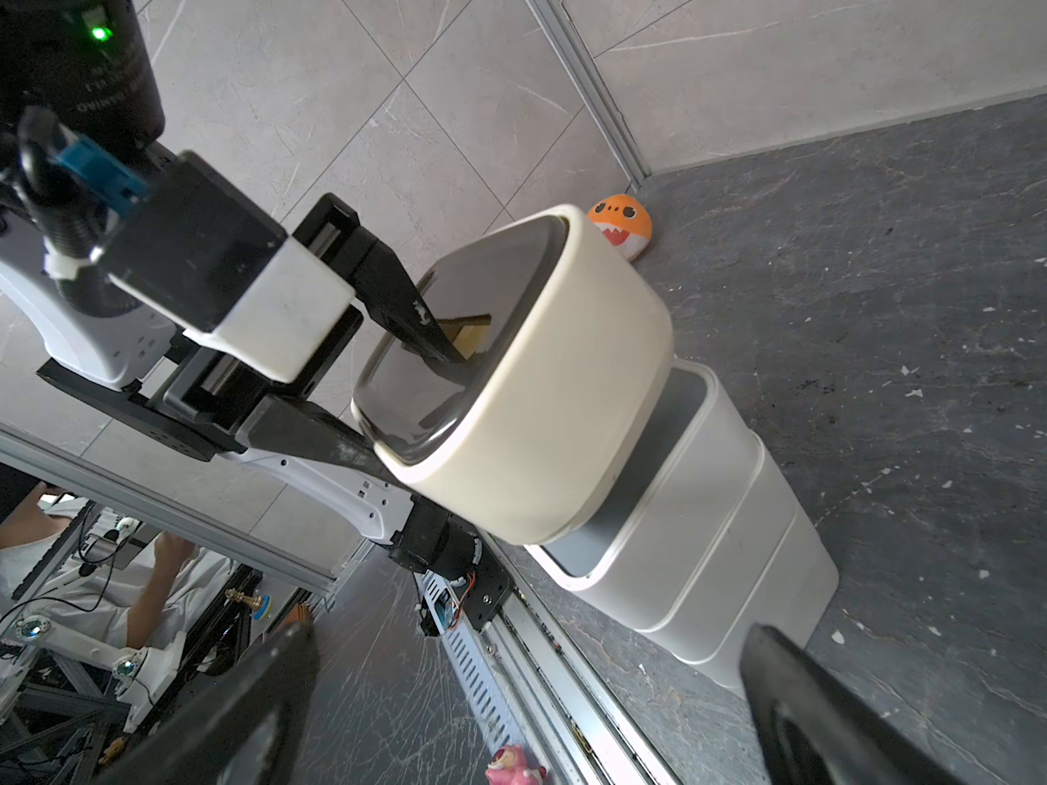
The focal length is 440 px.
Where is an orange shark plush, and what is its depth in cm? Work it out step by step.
Location: (617, 216)
Edge pixels: (605, 199), (645, 246)
Size in the image = √((645 − 605)² + (246 − 199)²) = 62 px
Actual size ≈ 10.0 cm
Depth = focal length × actual size ÷ size in the image = 440 × 10.0 ÷ 62 = 71.0 cm
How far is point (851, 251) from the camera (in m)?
0.491
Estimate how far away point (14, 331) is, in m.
0.568
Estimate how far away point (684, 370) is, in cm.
22.7
